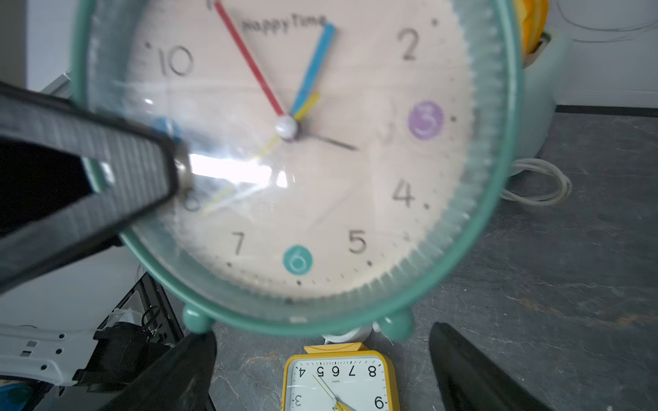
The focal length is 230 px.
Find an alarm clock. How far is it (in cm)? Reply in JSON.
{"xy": [341, 377], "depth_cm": 30.1}
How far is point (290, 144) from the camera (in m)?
0.079
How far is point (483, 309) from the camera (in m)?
0.297
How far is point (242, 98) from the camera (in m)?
0.077
